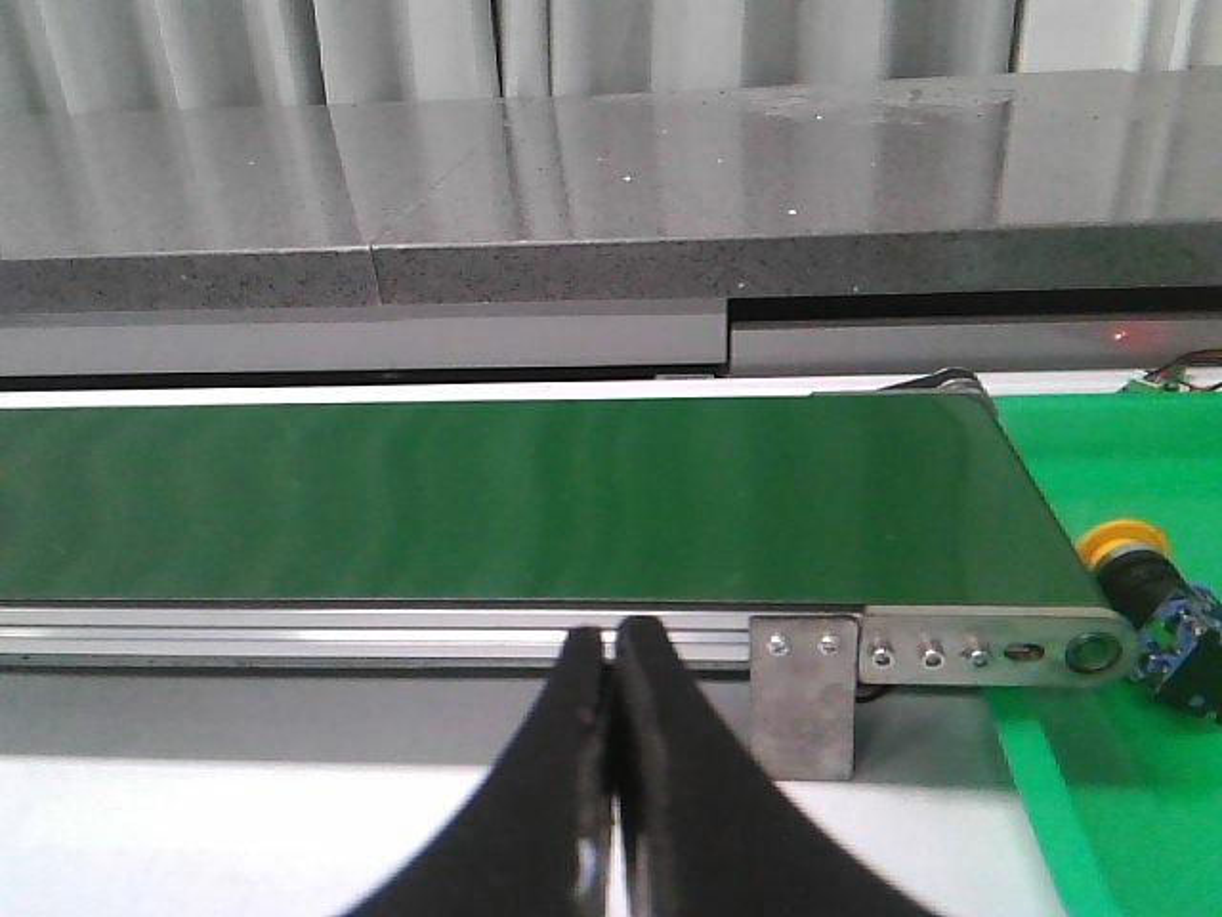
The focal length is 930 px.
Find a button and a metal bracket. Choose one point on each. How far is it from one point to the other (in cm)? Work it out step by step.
Button: at (1152, 598), depth ≈ 31.5 cm
Metal bracket: at (804, 690), depth ≈ 28.7 cm
Difference in the image plane ≈ 12.3 cm
Depth difference = 31.5 − 28.7 = 2.8 cm
Distance = √(difference in the image plane² + depth difference²) = √(12.3² + 2.8²) = 12.6 cm
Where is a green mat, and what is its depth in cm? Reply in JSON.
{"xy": [1129, 461], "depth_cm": 43.8}
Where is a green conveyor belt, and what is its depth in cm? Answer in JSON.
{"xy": [495, 499], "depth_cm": 34.6}
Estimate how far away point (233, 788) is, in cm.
31.8
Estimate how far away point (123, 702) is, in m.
0.358
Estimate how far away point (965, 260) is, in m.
0.505
